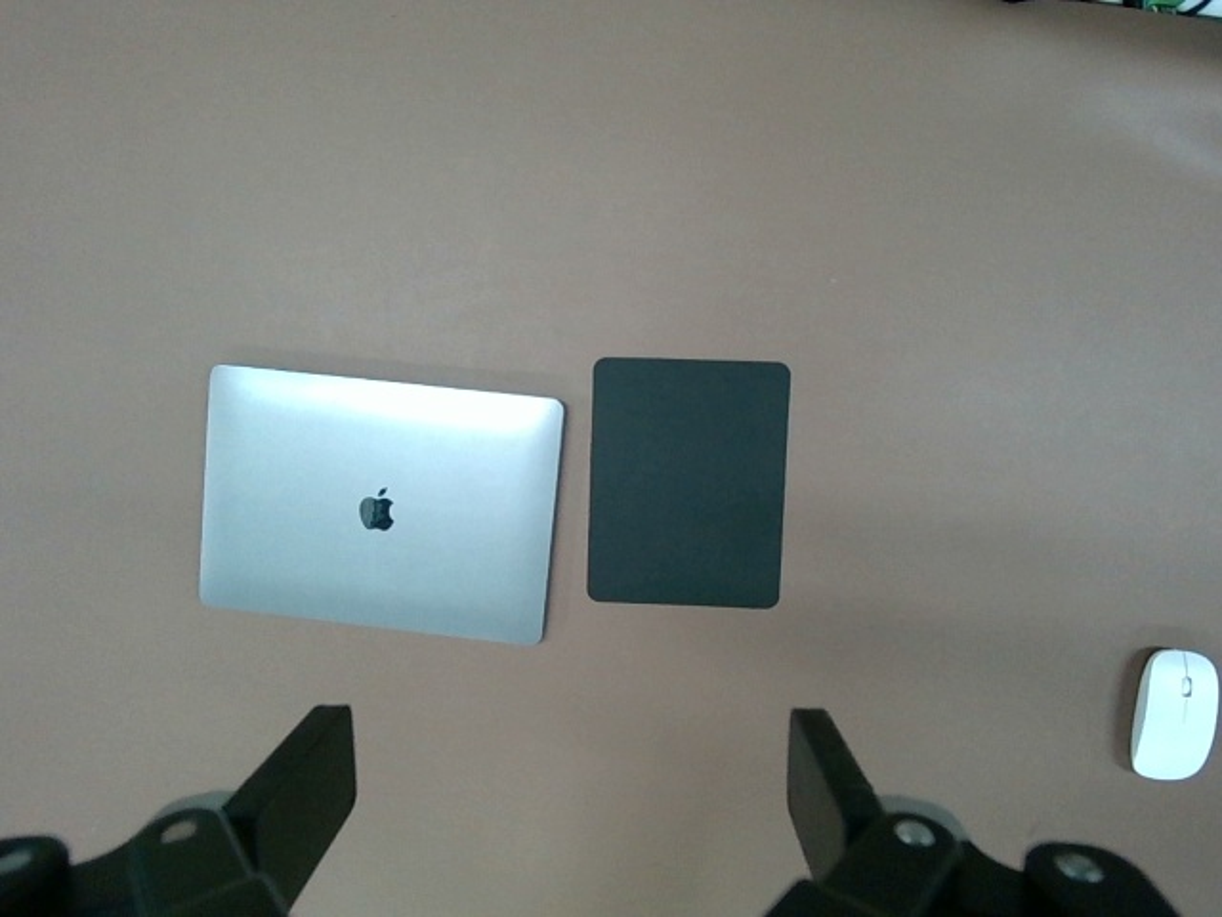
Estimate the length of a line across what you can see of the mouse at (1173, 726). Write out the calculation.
Actual span ≈ 11.1 cm
Edges: (1166, 780), (1185, 650)
Apparent span = √((1185 − 1166)² + (780 − 650)²) = 131 px
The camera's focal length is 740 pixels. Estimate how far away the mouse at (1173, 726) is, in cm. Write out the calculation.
Distance from the camera = focal length × actual span / apparent span = 740 × 11.1 / 131 = 62.7 cm
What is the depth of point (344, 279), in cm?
62.4
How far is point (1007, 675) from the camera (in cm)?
62.9
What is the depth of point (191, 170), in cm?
62.1
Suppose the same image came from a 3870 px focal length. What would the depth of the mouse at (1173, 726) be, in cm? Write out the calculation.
Distance from the camera = focal length × actual span / apparent span = 3870 × 11.1 / 131 = 327.9 cm
